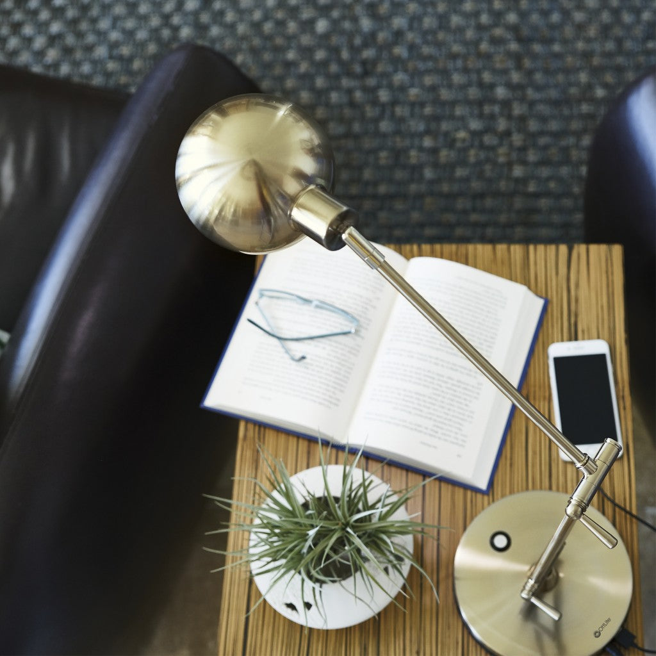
estimated depth of the white ceramic pot at (x=333, y=593): 1.2 meters
farther target (the open book at (x=384, y=362), the lamp arm rod at (x=464, y=346)): the open book
the lamp arm rod at (x=464, y=346) measured length: 0.3 meters
sensor-to-book page at (x=439, y=376) distance: 1.3 meters
larger by longest dimension, the book page at (x=439, y=376) vs the open book at (x=384, y=362): the open book
camera-to-eyeglasses at (x=300, y=318) distance: 1.3 meters
